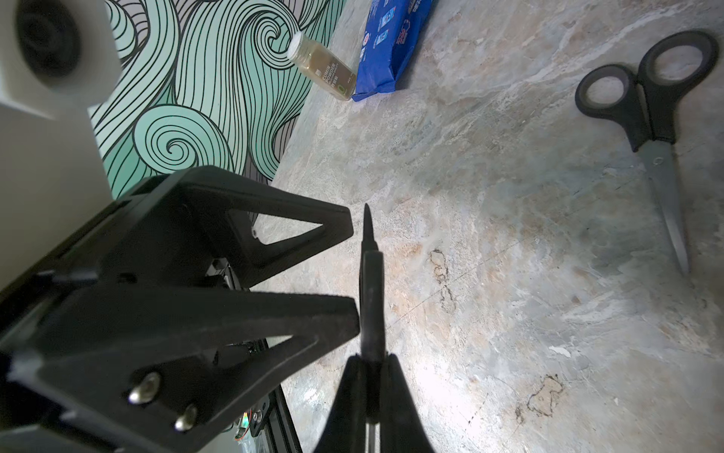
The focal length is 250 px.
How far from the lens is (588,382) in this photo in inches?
5.98

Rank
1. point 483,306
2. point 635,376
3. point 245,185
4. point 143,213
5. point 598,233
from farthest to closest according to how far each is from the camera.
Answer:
point 483,306 → point 598,233 → point 635,376 → point 245,185 → point 143,213

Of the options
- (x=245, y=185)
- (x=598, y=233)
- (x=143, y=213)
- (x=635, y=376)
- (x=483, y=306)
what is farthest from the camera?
(x=483, y=306)

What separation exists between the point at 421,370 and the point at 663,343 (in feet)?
0.512

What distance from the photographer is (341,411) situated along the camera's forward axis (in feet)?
0.222

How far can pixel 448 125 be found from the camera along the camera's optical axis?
260 millimetres

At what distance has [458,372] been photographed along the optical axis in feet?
0.673

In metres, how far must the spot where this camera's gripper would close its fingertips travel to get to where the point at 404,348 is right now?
0.164

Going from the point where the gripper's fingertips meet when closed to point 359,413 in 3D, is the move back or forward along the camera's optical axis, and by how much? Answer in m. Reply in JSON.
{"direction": "back", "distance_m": 0.024}

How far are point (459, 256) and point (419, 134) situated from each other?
13.5 cm

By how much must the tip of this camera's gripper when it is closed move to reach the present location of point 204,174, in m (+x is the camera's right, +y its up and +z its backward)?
(-0.070, 0.070, -0.013)

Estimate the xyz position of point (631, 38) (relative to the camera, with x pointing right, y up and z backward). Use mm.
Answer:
(176, 115, -169)

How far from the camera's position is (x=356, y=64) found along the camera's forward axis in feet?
1.387

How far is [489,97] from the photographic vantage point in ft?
0.767

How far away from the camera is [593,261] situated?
0.161 metres

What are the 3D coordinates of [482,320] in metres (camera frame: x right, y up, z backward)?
(0.090, -0.071, -0.201)

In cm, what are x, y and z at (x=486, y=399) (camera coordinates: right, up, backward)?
(8.7, -12.1, -18.8)

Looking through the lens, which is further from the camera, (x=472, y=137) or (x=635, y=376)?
(x=472, y=137)

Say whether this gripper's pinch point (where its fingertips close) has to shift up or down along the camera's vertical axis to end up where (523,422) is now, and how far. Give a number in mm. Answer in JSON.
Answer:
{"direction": "down", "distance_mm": 74}

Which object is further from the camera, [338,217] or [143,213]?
[338,217]

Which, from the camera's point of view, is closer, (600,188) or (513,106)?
(600,188)

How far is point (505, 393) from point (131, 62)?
0.657m

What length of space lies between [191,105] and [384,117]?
0.396 metres

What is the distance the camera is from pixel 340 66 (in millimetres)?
389

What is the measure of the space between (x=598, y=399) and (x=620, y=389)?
0.52 inches

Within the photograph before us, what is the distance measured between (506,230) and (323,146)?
0.316m

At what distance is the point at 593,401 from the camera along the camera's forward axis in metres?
0.149
